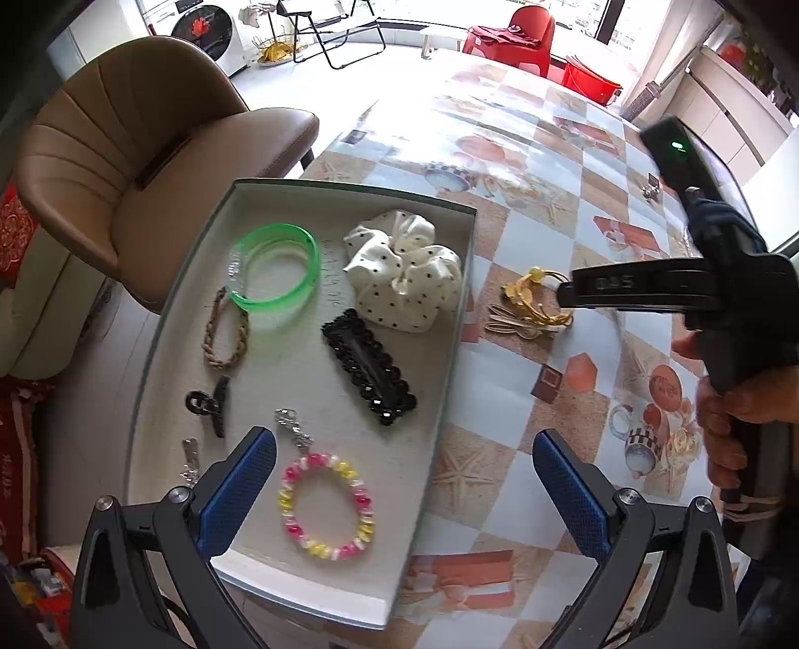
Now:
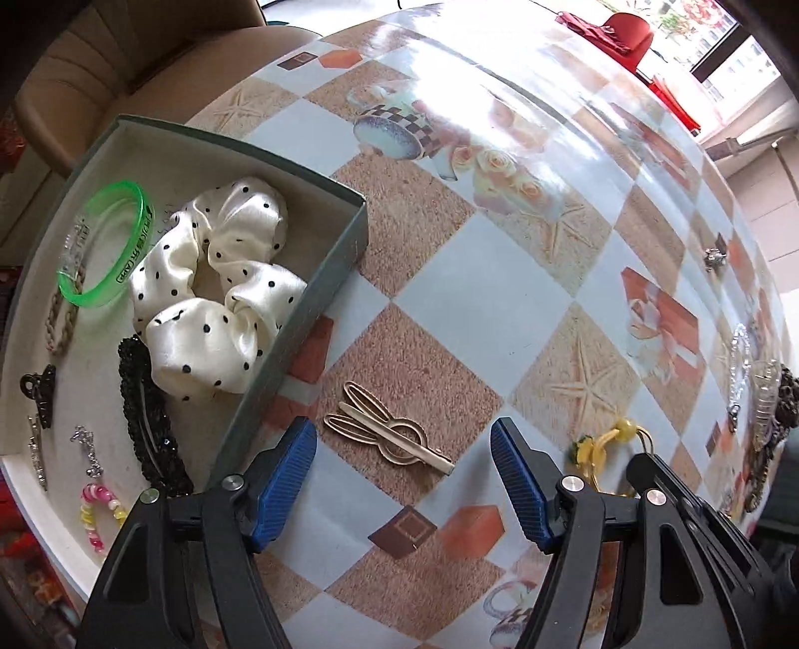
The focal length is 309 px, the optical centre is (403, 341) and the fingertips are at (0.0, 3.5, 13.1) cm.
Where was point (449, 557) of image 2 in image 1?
[576, 394]
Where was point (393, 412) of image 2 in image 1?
[517, 312]
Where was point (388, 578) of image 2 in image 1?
[551, 421]
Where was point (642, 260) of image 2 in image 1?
[602, 209]
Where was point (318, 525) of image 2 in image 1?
[502, 397]
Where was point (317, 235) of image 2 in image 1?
[445, 237]
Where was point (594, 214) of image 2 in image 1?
[567, 194]
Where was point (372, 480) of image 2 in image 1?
[520, 353]
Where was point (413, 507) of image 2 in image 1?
[546, 364]
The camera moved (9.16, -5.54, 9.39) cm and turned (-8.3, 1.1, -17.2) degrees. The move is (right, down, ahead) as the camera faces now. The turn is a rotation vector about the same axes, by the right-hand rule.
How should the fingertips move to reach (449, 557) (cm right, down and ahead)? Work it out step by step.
Same point in image 1: (576, 394)
Lens distortion: too large to triangulate
Depth by eye ≈ 11.8 cm
Right of the camera ≈ 2.2 cm
Down from the camera ≈ 10.1 cm
From the fingertips = (right, down, depth) - fingertips = (2.2, 10.1, 11.8) - (0.0, 3.5, 13.1) = (2.2, 6.6, -1.3) cm
Between the fingers? no
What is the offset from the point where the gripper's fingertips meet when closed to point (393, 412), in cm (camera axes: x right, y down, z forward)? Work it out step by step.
Same point in image 1: (517, 312)
Lens distortion: too large to triangulate
Depth by eye ≈ 12.4 cm
Right of the camera = (x - centre x) · depth / focal length = (393 - 403) · 12.4 / 309 = -0.4 cm
Down from the camera = (y - centre y) · depth / focal length = (412 - 341) · 12.4 / 309 = 2.8 cm
From the fingertips = (right, down, depth) - fingertips = (-0.4, 2.8, 12.4) - (0.0, 3.5, 13.1) = (-0.4, -0.7, -0.7) cm
Between the fingers? yes
